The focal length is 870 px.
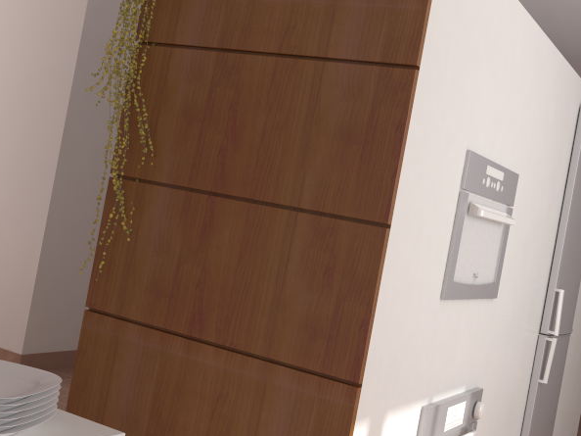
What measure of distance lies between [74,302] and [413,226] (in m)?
3.45

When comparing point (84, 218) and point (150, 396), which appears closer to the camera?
point (150, 396)

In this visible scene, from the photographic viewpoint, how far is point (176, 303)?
7.96ft

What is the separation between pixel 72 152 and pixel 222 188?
290cm

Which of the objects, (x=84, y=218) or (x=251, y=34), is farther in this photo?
(x=84, y=218)

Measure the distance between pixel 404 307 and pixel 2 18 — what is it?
3.86 metres

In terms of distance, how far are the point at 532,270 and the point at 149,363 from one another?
6.01 ft

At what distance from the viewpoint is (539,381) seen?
3.90 meters

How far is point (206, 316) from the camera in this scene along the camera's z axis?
2374 mm

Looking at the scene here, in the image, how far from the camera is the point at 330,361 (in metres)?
2.19

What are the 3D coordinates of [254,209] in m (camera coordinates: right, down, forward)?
(-0.10, -0.02, 2.33)

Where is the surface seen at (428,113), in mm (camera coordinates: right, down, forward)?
(363, -275, 2266)

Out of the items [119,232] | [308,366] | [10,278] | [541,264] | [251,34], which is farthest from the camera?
[10,278]

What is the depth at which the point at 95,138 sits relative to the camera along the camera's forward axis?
521 cm

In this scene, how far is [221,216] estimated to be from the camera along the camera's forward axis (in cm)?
238

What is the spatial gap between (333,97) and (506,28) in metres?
0.81

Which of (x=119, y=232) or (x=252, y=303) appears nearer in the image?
(x=252, y=303)

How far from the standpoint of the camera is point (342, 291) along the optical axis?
86.2 inches

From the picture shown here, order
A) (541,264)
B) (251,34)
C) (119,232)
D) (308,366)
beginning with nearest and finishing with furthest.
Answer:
(308,366) < (251,34) < (119,232) < (541,264)

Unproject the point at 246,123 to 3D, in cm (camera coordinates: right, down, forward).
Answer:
(-12, -26, 236)

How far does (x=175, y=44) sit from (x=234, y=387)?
986mm

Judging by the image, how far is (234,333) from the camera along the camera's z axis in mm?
2330

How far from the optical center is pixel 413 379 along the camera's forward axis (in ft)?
8.21
